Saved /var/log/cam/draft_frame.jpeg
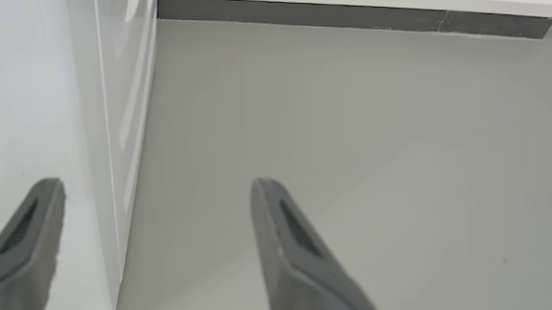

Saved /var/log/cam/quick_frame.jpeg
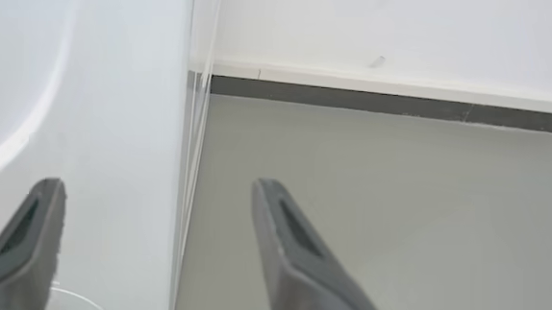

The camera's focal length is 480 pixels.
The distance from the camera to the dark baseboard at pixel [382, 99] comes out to 996 millimetres.
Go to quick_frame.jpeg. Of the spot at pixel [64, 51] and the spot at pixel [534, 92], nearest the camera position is the spot at pixel [64, 51].
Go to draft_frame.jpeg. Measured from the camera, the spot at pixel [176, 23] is 854 millimetres away.
